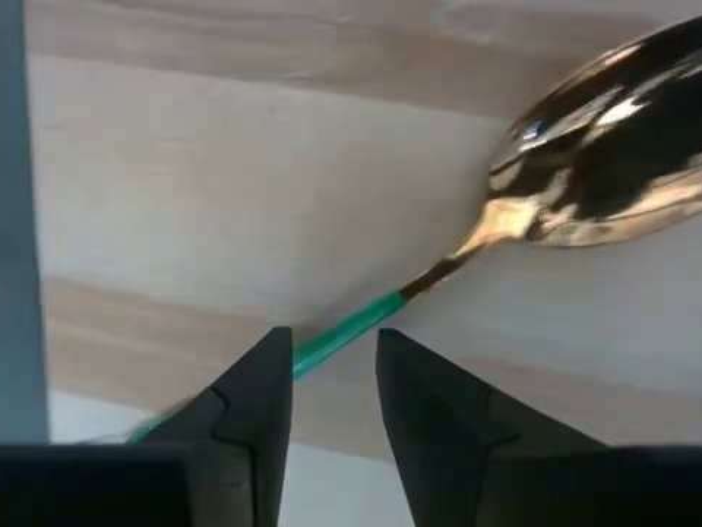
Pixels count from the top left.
1. Tell the distance of the fingers tips to the green handle @ [321, 349].
0.7 cm
